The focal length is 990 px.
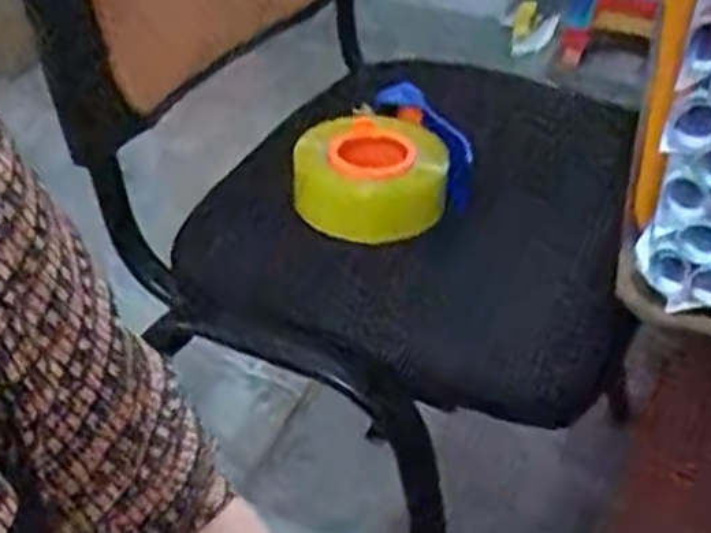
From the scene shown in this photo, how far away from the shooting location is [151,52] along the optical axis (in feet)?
2.91

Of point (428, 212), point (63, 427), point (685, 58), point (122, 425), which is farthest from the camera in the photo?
point (428, 212)

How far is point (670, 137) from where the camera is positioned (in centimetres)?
58.6

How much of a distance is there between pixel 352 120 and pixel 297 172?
70 millimetres

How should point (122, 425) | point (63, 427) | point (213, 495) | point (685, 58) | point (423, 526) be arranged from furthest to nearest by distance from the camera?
1. point (423, 526)
2. point (685, 58)
3. point (213, 495)
4. point (122, 425)
5. point (63, 427)

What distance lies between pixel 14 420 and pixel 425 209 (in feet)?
2.00

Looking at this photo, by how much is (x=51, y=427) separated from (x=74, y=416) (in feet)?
0.03

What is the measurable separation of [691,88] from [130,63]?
50.6cm

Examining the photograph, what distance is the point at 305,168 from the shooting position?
88.4cm

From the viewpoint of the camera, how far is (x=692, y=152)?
22.34 inches

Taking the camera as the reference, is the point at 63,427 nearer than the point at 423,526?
Yes

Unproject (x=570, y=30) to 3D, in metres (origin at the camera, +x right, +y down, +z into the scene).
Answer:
(0.468, -0.513, 2.172)

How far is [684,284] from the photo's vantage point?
59.7cm

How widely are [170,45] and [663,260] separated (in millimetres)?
490

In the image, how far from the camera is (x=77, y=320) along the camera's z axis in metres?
0.30

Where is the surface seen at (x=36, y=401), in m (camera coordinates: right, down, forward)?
(-0.089, 0.037, 0.273)

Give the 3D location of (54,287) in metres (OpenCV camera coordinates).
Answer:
(-0.088, 0.006, 0.288)

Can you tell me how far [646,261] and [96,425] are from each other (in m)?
0.43

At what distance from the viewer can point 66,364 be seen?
0.951 feet

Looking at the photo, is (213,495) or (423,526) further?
(423,526)

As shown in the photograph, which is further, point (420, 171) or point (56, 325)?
point (420, 171)

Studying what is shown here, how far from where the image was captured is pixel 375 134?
897mm

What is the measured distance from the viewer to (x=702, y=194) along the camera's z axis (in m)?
0.58
